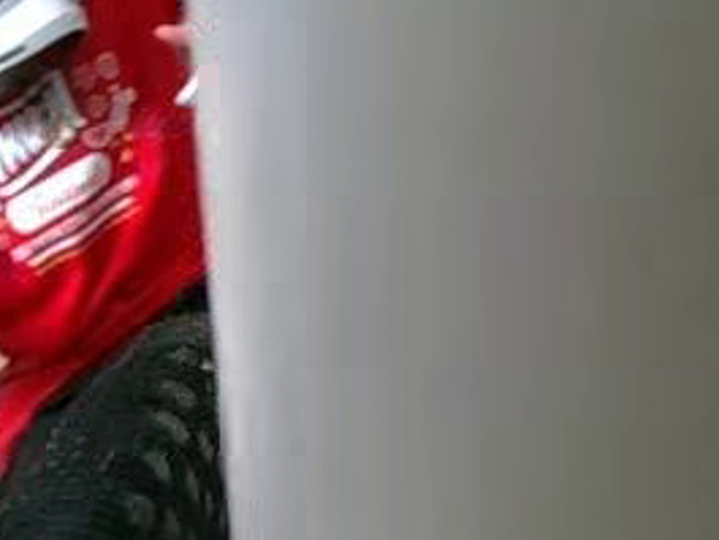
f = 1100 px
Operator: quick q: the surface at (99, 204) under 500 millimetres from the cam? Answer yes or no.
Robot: no
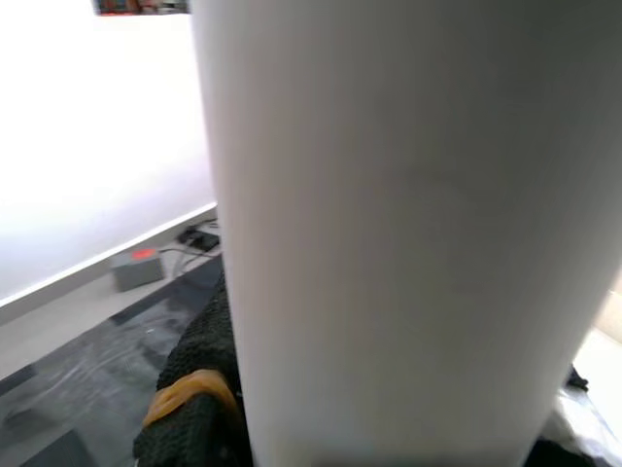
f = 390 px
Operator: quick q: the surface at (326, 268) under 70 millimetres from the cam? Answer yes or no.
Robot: yes
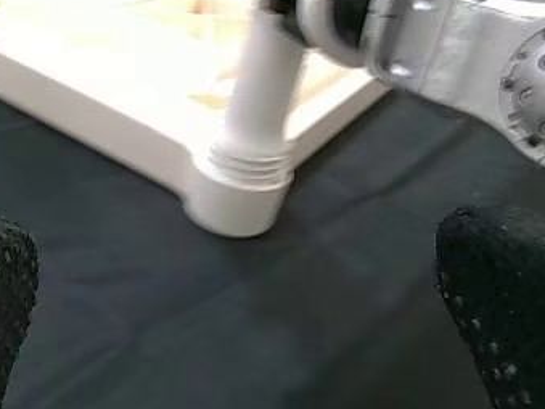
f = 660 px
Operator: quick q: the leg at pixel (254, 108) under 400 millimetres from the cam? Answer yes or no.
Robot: yes
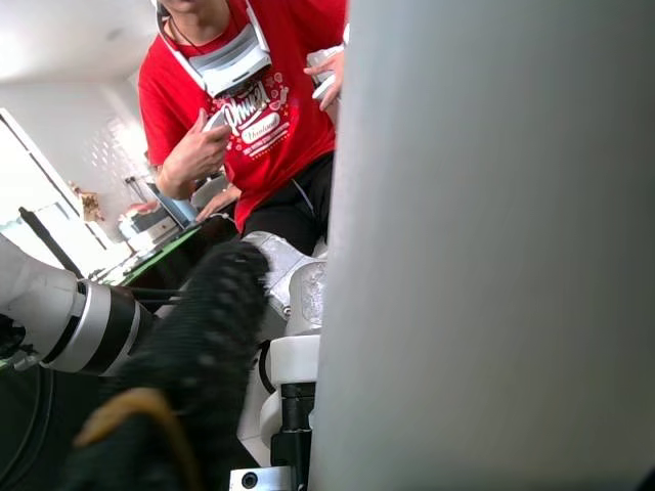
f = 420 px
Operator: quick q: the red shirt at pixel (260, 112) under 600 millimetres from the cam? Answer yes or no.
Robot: no
